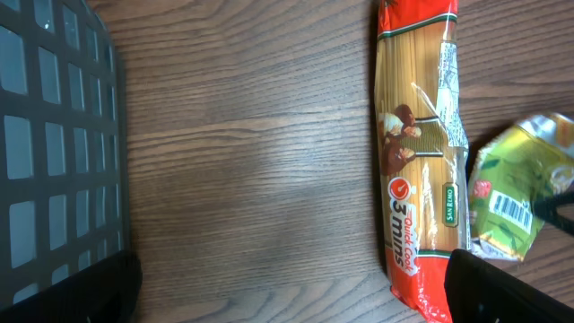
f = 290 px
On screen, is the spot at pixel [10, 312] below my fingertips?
Yes.
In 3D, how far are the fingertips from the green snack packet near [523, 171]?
0.236 metres.
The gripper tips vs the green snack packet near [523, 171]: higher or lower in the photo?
Lower.
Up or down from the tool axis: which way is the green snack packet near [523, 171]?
Down.
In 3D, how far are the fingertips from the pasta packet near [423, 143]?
0.172 metres.
